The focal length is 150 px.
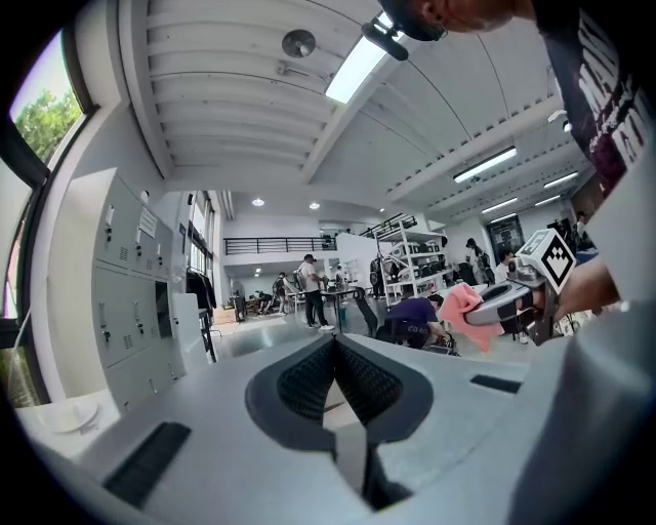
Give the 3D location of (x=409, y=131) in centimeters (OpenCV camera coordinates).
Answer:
(101.5, -163.2, 148.8)

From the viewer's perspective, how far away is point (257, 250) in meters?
5.36

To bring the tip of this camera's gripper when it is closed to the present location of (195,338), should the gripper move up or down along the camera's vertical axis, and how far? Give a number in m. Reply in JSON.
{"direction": "down", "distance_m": 0.735}

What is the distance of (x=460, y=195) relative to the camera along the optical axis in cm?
320.2

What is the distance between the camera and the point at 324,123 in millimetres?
1346

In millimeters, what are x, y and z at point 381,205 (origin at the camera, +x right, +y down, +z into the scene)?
(1088, -1138, 3012)

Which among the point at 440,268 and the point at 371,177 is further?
the point at 440,268

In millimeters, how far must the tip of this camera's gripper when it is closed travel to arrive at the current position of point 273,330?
3720

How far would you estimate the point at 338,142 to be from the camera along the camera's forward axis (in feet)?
5.41

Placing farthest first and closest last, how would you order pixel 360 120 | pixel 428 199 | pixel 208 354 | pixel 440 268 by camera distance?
pixel 428 199, pixel 440 268, pixel 208 354, pixel 360 120

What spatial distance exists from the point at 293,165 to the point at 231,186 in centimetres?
89.8

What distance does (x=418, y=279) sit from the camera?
7.577 ft

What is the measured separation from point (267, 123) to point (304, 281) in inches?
106.05

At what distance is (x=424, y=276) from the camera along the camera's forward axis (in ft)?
8.48

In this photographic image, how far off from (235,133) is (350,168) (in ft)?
5.40

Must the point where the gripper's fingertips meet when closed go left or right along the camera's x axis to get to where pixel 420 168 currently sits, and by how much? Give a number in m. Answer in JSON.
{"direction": "right", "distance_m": 1.610}

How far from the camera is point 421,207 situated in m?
3.77

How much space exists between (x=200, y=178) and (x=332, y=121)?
1.72 m

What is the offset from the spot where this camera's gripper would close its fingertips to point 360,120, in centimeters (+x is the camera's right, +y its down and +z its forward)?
(33.5, -160.5, 123.6)

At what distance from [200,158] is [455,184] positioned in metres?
4.73

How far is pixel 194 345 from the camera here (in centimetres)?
109.3

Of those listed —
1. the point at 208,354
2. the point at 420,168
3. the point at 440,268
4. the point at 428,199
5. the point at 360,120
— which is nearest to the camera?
the point at 360,120

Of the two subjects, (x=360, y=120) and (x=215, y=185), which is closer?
(x=360, y=120)

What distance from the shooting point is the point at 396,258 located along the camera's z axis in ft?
7.88

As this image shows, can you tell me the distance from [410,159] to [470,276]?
2.71 meters

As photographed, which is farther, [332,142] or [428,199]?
[428,199]

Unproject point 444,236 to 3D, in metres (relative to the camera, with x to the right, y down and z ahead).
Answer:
(2.635, -0.551, 3.045)
